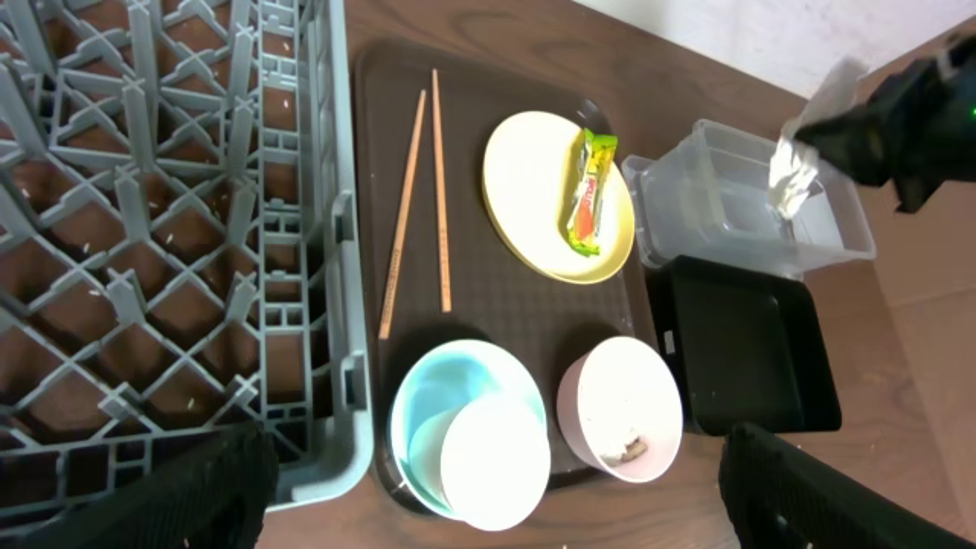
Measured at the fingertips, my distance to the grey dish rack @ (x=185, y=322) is 28.8 centimetres.
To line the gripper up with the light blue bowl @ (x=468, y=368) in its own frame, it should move 1.7 centimetres left and 15.6 centimetres down.
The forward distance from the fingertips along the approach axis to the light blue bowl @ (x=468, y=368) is 23.5 centimetres.
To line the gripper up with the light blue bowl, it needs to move 1.7 centimetres left.
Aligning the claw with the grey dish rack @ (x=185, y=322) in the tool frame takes 19.3 centimetres left and 9.1 centimetres down.
